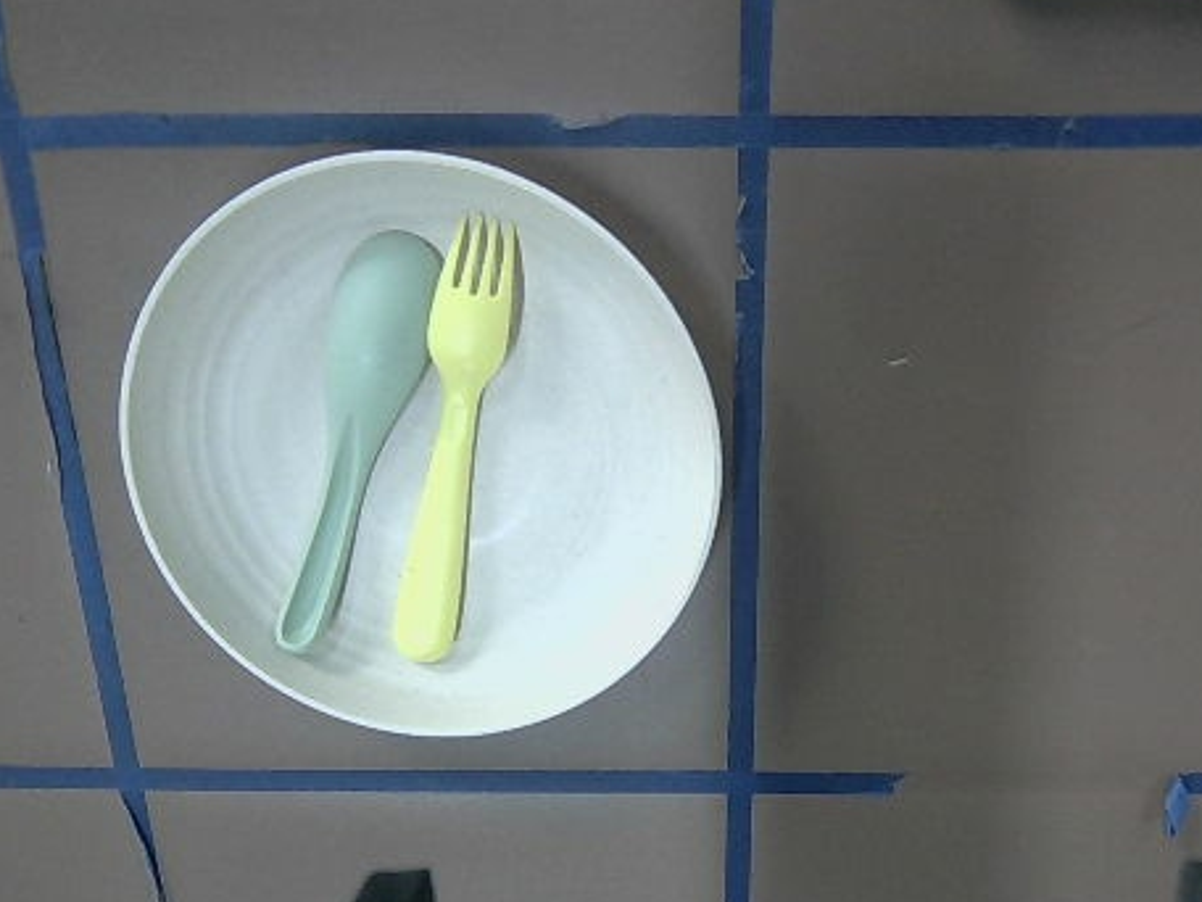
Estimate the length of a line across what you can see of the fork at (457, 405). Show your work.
Actual span: about 15.5 cm
Endpoints: (408, 658), (493, 220)
Span in pixels = sqrt((493 - 408)^2 + (658 - 220)^2) = 446 px
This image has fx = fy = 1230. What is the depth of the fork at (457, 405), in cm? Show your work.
Depth = focal length * actual span / span in pixels = 1230 * 15.5 / 446 = 42.7 cm
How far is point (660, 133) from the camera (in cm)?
39.1
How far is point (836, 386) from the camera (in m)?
0.420
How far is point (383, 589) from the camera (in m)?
0.442
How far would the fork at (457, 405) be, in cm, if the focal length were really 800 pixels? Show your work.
Depth = focal length * actual span / span in pixels = 800 * 15.5 / 446 = 27.8 cm
